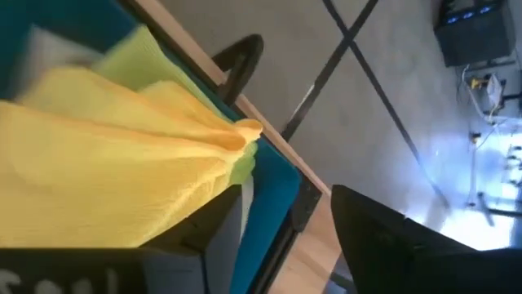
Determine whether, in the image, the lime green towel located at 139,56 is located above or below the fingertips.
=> above
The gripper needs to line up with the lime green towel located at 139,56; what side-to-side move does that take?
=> 9.3 cm to the left
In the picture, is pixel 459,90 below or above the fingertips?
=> above
